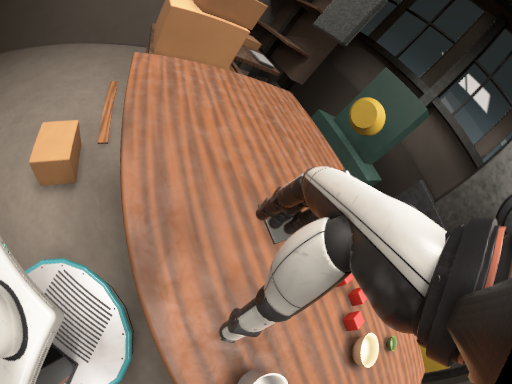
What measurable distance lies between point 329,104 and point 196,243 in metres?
3.372

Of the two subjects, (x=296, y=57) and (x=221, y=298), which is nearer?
(x=221, y=298)

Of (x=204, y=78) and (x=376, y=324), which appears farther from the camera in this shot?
(x=204, y=78)

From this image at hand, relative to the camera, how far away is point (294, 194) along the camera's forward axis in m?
0.191

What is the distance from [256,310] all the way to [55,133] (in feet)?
4.853

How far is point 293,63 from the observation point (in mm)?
2369

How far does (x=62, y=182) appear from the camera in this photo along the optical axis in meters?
0.862

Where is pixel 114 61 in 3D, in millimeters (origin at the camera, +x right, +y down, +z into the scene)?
(-1791, -1652, 1693)

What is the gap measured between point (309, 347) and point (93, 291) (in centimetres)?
84.5

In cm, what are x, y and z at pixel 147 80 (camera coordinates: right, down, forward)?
(-38.3, -39.3, 55.6)

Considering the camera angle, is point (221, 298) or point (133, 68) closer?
point (221, 298)

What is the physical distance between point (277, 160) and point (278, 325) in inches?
20.05

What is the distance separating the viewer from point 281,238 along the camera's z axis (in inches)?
19.38

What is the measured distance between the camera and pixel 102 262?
2.763 ft

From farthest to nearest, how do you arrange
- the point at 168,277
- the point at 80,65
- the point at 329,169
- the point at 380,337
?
the point at 80,65 > the point at 380,337 > the point at 168,277 > the point at 329,169

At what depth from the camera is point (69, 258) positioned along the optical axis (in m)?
0.726

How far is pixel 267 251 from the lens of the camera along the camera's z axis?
45.9 centimetres

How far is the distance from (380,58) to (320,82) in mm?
1191

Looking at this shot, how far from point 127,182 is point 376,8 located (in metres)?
2.420

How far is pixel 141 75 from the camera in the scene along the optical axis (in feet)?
1.817

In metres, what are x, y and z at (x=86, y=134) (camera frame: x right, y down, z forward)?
(-1.337, -0.453, 1.130)

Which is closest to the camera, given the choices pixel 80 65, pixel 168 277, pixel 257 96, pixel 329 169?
pixel 329 169

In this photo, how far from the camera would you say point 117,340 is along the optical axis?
0.518 meters
